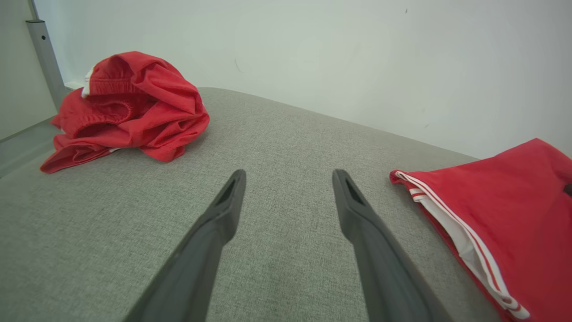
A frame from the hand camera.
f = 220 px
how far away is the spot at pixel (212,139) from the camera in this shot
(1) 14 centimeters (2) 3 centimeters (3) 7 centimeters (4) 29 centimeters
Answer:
(4) 29 centimeters
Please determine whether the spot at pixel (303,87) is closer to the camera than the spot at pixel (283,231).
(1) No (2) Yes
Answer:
(1) No
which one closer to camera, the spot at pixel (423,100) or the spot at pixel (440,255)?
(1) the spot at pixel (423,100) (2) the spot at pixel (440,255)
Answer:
(2) the spot at pixel (440,255)
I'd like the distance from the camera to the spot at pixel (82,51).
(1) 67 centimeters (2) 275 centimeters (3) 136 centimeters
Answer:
(1) 67 centimeters
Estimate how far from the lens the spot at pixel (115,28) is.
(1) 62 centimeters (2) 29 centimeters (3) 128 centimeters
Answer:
(1) 62 centimeters
